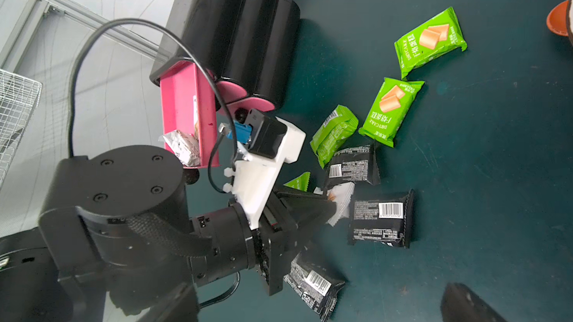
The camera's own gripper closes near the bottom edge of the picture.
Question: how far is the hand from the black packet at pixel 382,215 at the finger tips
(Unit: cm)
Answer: 19.9 centimeters

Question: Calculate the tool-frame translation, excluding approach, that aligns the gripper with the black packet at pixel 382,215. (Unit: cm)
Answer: right: 7.2 centimeters; down: 9.1 centimeters

